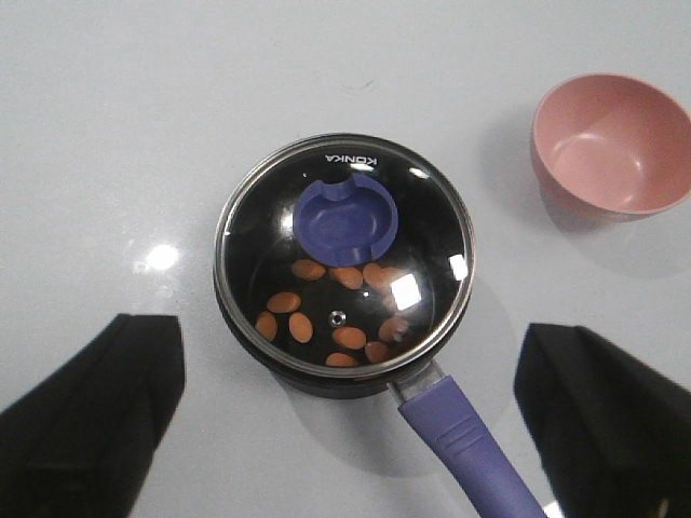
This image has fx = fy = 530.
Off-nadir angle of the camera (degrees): 22
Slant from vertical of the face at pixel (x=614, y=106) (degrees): 24
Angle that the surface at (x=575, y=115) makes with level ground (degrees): 59
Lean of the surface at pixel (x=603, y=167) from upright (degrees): 87
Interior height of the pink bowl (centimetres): 4.9
